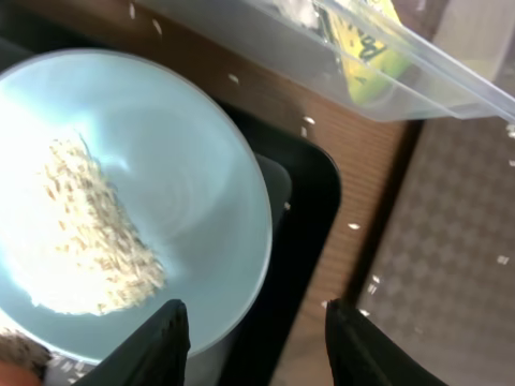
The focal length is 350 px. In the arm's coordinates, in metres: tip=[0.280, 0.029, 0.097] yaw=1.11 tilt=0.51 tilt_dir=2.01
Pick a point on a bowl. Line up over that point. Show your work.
Bowl: pixel (97, 94)
Where the gripper would land: (204, 252)
Gap right in the image: about -0.046 m
Gap up in the image: about 0.071 m
Image right, in the arm's axes = (cos(yaw), sin(yaw)) = (cos(1.11), sin(1.11)) = (0.445, 0.896)
Image up, in the arm's axes = (-sin(yaw), cos(yaw)) = (-0.896, 0.445)
Move = gap right * image right + gap up * image up = -0.046 * (0.445, 0.896) + 0.071 * (-0.896, 0.445) = (-0.084, -0.010) m
Target = tip + move = (0.280, 0.029) + (-0.084, -0.010) = (0.196, 0.019) m
Length of the move = sqrt((-0.084)^2 + (-0.010)^2) = 0.085 m
Lined up already (within 0.02 m)? 0.085 >= 0.02, so no
